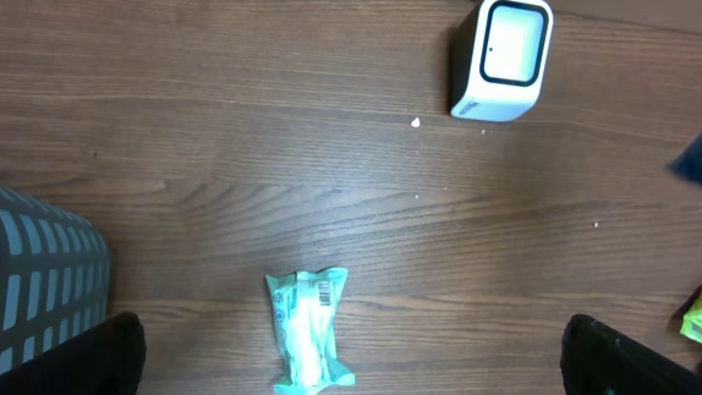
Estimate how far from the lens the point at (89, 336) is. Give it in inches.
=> 3.1
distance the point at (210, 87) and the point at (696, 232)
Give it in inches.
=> 26.5
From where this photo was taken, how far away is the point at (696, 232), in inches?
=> 21.8
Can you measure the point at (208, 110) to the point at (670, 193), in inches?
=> 24.5
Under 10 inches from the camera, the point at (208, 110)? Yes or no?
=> No.
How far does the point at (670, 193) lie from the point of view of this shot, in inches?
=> 21.7
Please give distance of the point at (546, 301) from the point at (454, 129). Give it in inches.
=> 9.6
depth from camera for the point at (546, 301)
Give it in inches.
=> 19.5
